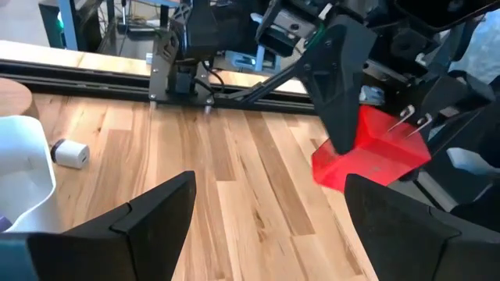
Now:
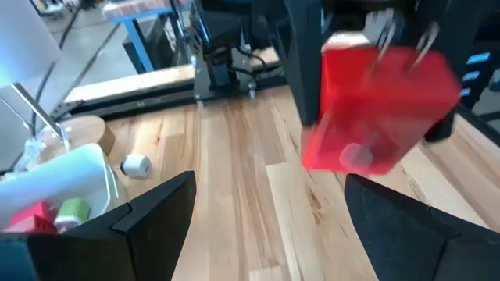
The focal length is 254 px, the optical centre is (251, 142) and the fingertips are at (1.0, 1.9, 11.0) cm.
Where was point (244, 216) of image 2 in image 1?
[192, 227]
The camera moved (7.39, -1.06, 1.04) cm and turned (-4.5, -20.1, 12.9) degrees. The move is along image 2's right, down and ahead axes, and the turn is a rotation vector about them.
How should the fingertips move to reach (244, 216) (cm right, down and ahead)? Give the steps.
In image 1: (192, 227)
Lens distortion: small
Corrected for the turn = (192, 227) rotated by (4.5, 20.1, -12.9) degrees = (300, 206)
Disparity in x = 300 − 244 = 56 px
Pixels from centre = 300 − 251 = 49 px
Depth = (focal length × move right − pixels from centre × move ahead) / disparity = (254 × 7.39 − 49 × 1.04) / 56 = (1877.06 − 50.96) / 56 = 1826.1 / 56 = 32.6 cm
Right of the camera = (x − centre x) × depth / focal length = (244 − 251) × 32.6 / 254 = -0.9 cm
Down from the camera = (y − centre y) × depth / focal length = (216 − 142) × 32.6 / 254 = 9.5 cm
From the fingertips = (right, down, depth) − fingertips = (-0.9, 9.5, 32.6) − (1.0, 1.9, 11.0) = (-1.9, 7.6, 21.6) cm
Would closing now pinch that exact spot? no
